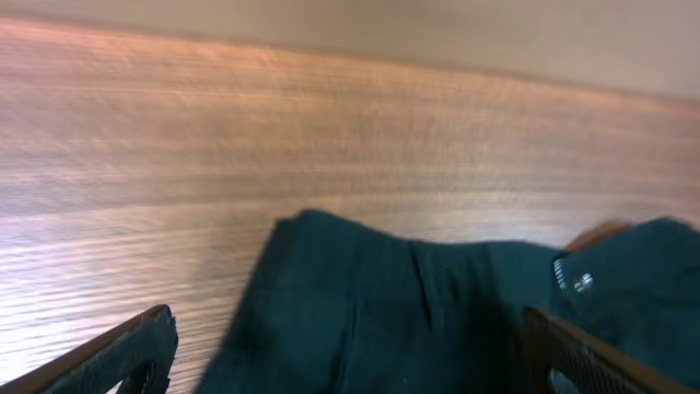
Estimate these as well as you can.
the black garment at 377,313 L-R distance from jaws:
Right by 1.5 centimeters
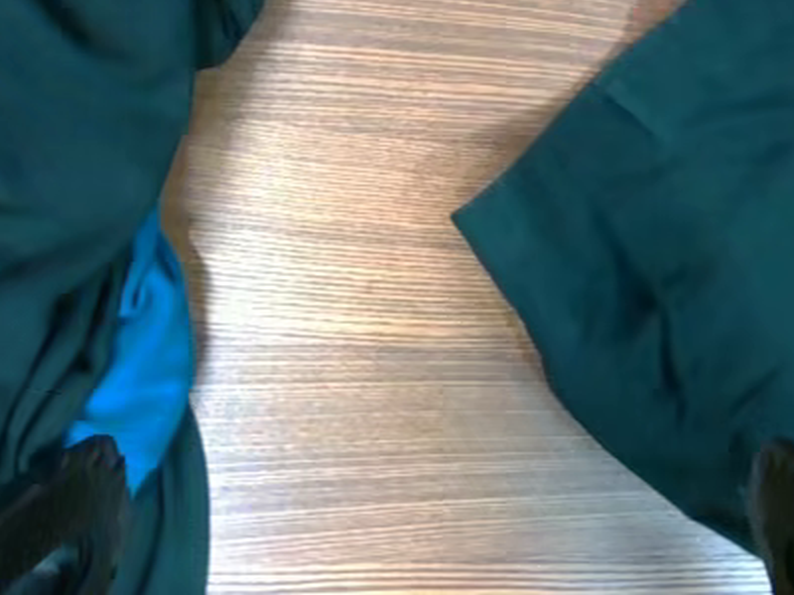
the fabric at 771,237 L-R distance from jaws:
Right by 17.8 centimeters
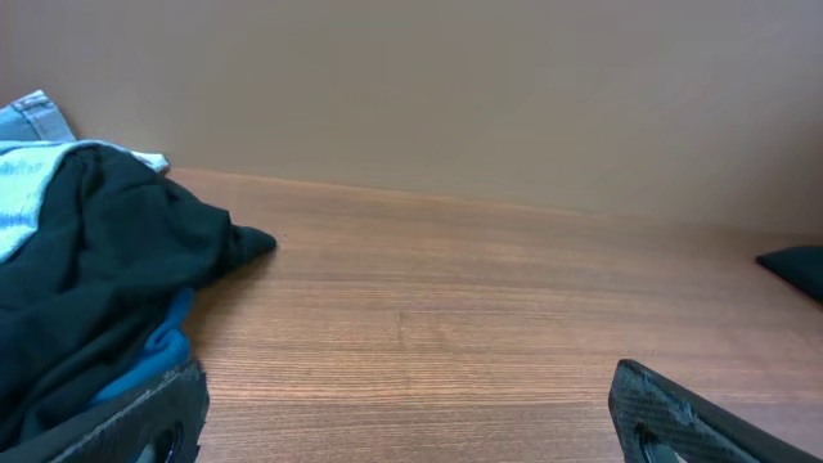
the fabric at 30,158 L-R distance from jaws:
Left by 29.9 centimeters
